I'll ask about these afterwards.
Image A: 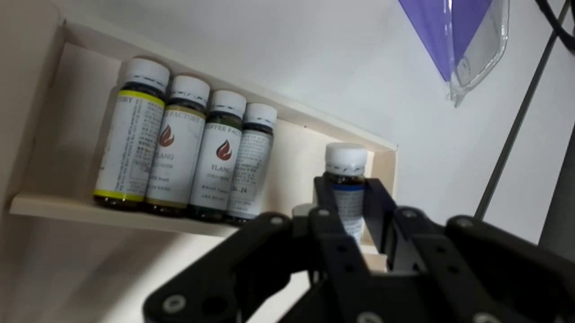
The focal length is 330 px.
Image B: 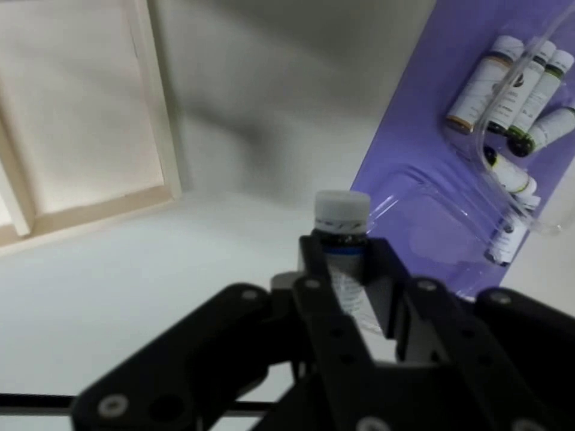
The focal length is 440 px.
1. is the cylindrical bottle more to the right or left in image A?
Left.
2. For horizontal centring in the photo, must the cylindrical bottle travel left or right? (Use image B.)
Left.
